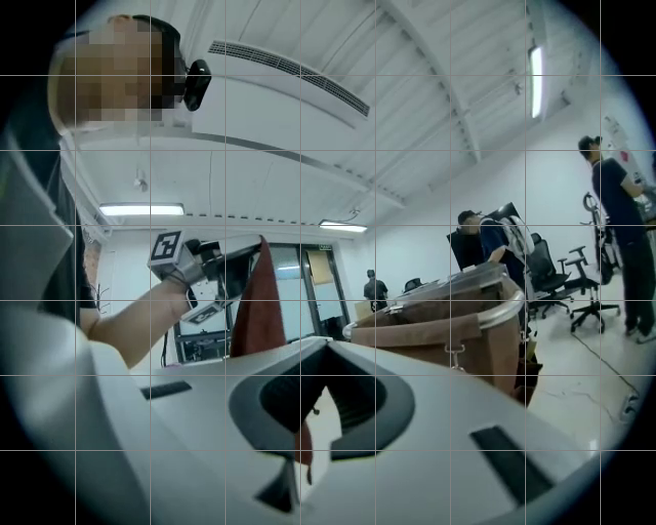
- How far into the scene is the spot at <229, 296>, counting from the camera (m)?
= 0.25
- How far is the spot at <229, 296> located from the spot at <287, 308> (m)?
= 3.20
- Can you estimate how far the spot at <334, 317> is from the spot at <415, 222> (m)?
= 2.87
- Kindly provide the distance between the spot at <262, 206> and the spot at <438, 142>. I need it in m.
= 3.12
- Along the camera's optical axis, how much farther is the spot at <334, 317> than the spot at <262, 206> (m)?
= 1.04
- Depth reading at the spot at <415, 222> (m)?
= 3.10
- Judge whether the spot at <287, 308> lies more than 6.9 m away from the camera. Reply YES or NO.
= NO
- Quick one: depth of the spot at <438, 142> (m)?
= 1.79
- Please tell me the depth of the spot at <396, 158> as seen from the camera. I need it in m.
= 2.06
